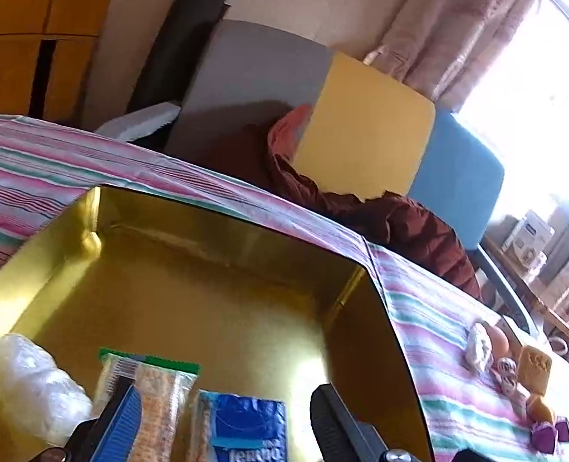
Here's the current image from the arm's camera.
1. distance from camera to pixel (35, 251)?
I'd say 190 mm.
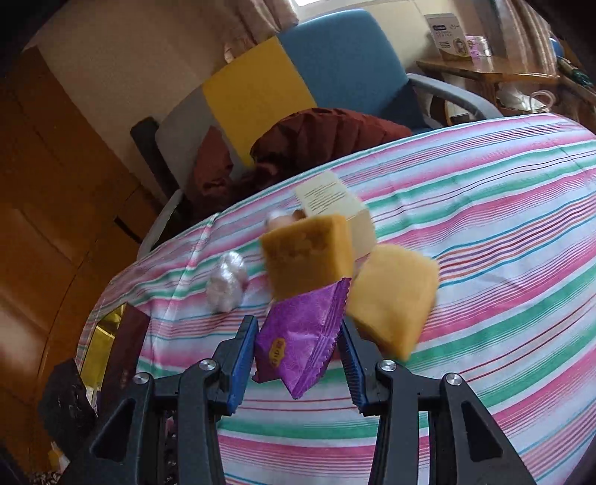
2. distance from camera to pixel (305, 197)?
I'd say 232 mm.
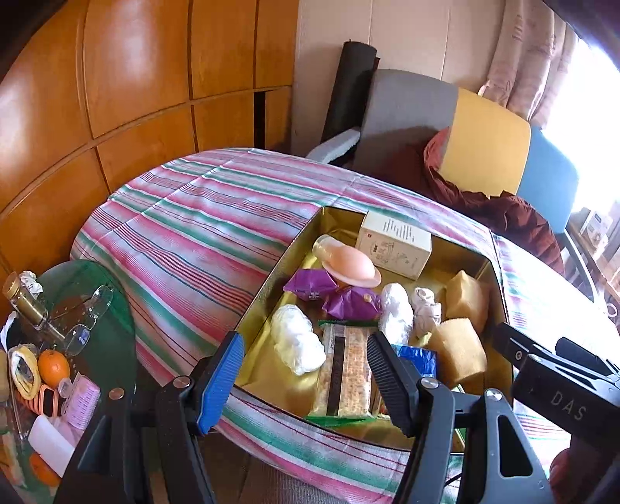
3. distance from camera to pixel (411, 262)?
I'd say 286 mm.
